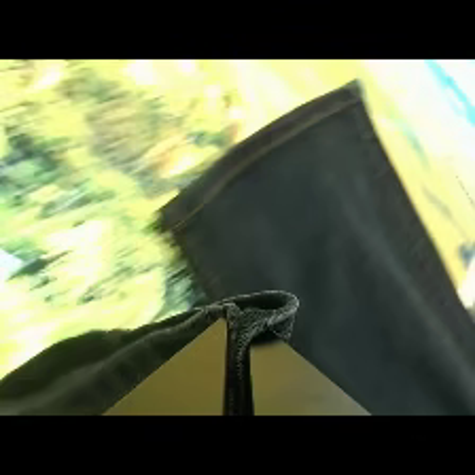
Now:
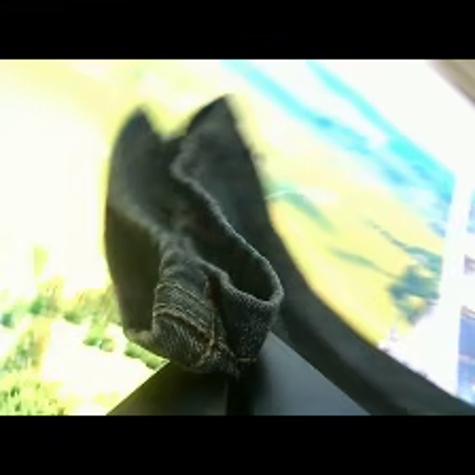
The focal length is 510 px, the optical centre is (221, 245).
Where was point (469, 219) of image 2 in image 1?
out of view
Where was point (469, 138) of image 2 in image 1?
out of view
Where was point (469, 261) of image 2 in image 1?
out of view
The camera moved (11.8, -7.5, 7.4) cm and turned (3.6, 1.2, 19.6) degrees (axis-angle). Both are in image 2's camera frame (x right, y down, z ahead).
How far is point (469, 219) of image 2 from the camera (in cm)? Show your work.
Same point in image 1: out of view, so can't triangulate
Estimated depth ≈ 54.0 cm
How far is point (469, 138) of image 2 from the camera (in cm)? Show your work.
Same point in image 1: out of view, so can't triangulate
Estimated depth ≈ 59.3 cm
